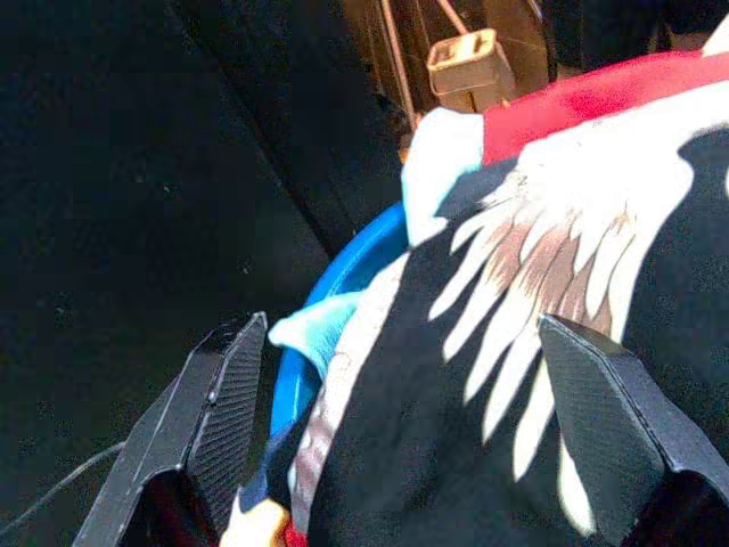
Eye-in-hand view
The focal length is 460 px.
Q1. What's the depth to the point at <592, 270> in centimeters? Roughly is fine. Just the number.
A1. 13

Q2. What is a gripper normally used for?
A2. It is used for grasping and holding objects.

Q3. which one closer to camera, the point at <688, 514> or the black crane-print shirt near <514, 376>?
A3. point at <688, 514>

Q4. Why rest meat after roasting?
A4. Resting lets the juices redistribute so the meat stays moist when sliced.

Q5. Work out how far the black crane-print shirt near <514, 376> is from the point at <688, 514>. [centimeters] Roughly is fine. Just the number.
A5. 5

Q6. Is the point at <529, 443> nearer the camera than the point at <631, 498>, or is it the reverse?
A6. point at <631, 498>

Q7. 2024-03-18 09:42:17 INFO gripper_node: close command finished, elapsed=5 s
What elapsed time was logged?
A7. 5 s

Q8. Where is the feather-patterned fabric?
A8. It is in the blue container, between the gripper's fingers.

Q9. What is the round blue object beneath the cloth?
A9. A plastic tub or basin

